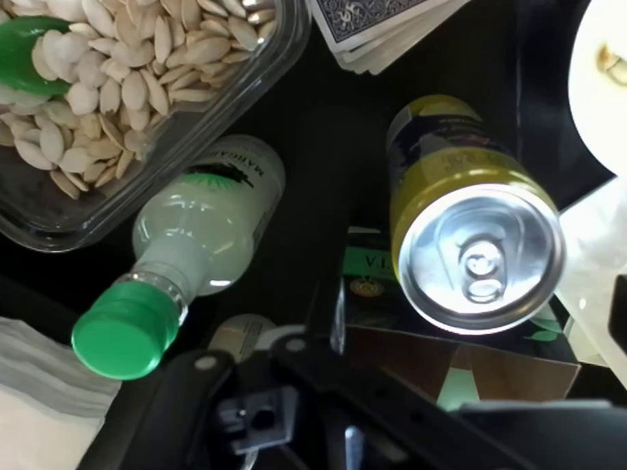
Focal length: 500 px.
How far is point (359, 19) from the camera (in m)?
0.25
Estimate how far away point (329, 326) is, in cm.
12.6
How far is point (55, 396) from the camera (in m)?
0.28
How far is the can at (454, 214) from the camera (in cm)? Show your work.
Real size ≈ 5.4 cm
Edge pixels: (389, 218), (555, 209)
Apparent size = sqrt((555 - 389)^2 + (218 - 209)^2) = 166 px
Distance from the camera = focal length * real size / apparent size = 500 * 5.4 / 166 = 16.3 cm
